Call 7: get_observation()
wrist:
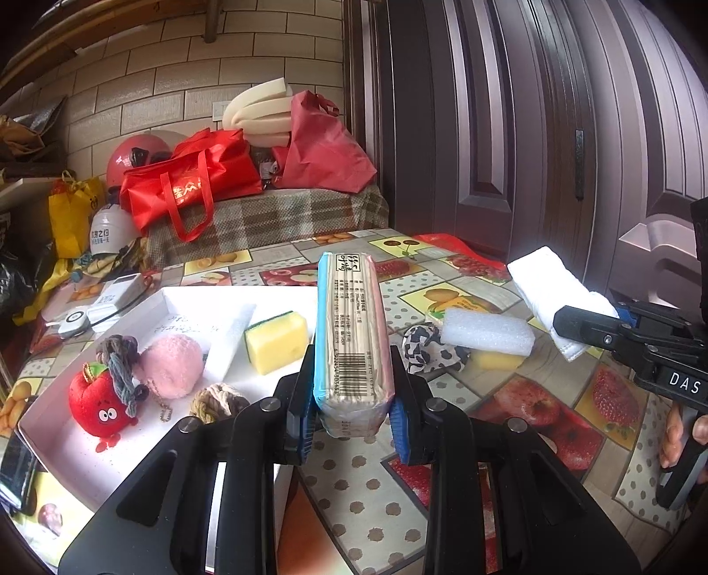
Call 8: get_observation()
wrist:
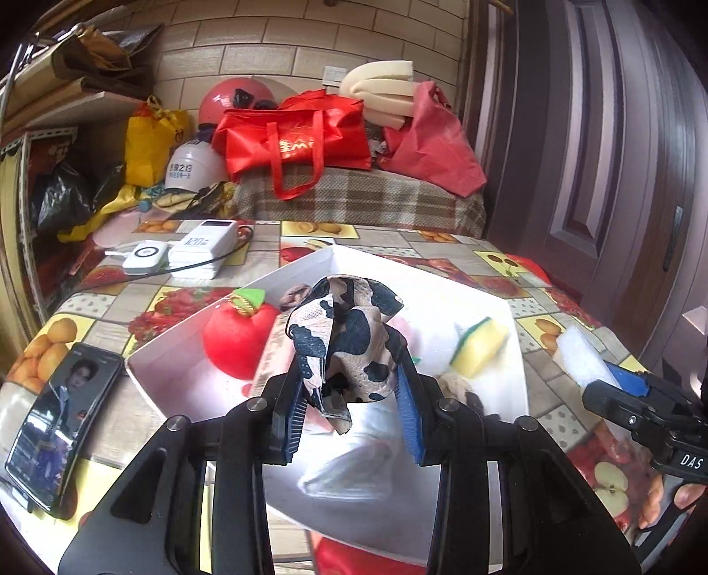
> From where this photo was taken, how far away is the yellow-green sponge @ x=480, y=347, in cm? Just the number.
21.7
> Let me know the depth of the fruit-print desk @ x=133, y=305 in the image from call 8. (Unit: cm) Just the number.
23.8
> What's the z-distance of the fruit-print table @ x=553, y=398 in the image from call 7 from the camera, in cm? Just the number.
18.4
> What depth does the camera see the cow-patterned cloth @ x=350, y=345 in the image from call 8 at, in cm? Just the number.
9.7
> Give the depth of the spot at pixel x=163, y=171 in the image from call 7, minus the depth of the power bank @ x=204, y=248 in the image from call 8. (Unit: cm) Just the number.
24.5
